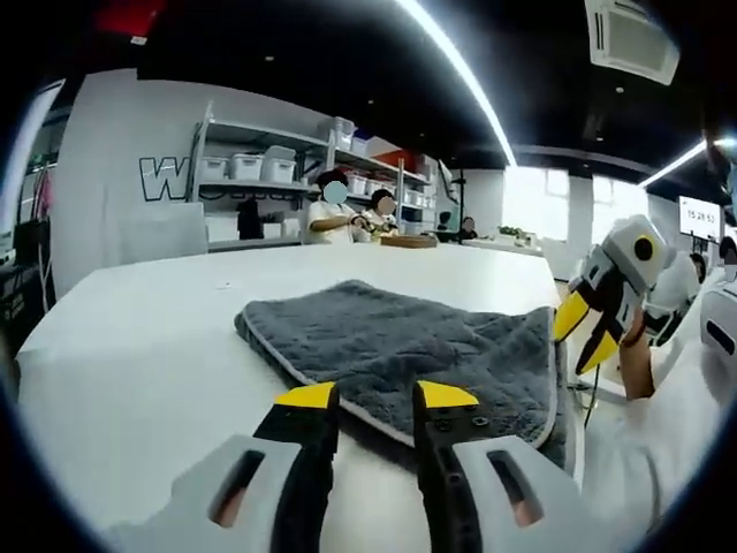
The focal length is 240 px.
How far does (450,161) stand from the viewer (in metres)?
4.98

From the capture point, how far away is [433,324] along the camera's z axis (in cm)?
26.6

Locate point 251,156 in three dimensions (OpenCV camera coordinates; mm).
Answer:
(-1097, -1083, 1812)

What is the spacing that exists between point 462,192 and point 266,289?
2108mm

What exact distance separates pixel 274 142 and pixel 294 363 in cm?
276.6

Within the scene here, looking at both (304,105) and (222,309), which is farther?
(304,105)

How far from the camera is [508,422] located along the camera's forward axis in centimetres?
9.9

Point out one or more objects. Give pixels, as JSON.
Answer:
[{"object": "worktop", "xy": [137, 335]}, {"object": "grey towel", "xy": [404, 345]}]

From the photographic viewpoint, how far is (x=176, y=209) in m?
0.84

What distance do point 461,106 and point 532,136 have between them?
5.384 feet

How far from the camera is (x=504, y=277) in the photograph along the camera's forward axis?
71.5 centimetres

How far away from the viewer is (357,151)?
2.95m

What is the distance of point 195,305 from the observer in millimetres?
324

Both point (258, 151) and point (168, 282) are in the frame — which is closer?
point (168, 282)

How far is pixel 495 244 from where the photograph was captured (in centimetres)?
278.1

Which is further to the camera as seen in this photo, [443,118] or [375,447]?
[443,118]

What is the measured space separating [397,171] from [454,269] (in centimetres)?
316.2

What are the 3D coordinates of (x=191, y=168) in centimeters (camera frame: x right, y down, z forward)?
(-182.2, -107.9, 176.6)
